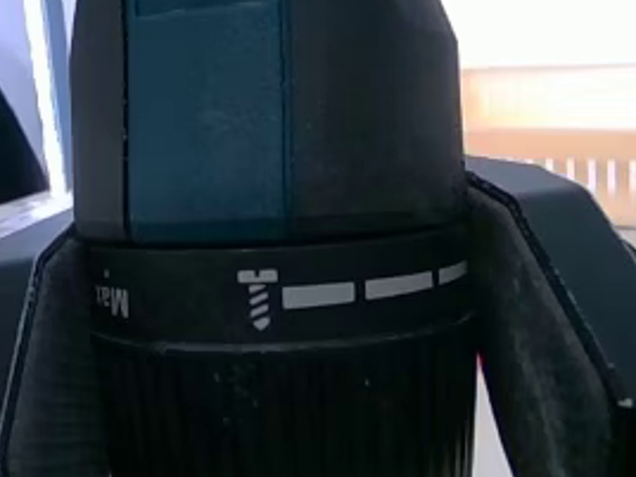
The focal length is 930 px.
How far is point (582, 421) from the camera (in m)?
0.06
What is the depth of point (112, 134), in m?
0.08
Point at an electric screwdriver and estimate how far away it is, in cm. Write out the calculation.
Pixel: (271, 155)
Endpoints: (75, 113), (456, 88)
Apparent span = √((456 − 75)² + (113 − 88)²) = 382 px
Physical span ≈ 3.5 cm
Distance = focal length × physical span / apparent span = 930 × 3.5 / 382 = 8.5 cm
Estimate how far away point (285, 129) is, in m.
0.08
